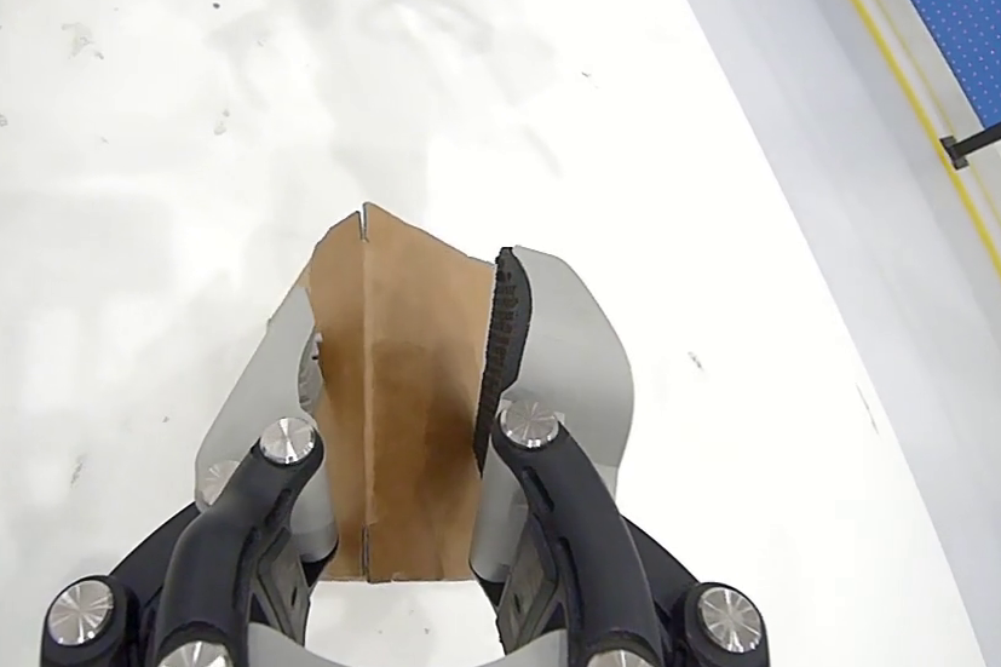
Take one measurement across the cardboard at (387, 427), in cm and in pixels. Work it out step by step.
Actual span ≈ 7.5 cm
Edges: (377, 581), (401, 222)
Span in pixels = √((401 − 377)² + (581 − 222)²) = 360 px
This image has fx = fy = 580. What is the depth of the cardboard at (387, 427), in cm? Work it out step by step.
Distance = focal length × actual span ÷ span in pixels = 580 × 7.5 ÷ 360 = 12.1 cm
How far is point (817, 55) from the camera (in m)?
1.802
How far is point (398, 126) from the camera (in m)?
0.277
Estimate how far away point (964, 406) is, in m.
1.563
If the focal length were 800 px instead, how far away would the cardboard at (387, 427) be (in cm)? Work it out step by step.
Distance = focal length × actual span ÷ span in pixels = 800 × 7.5 ÷ 360 = 16.7 cm
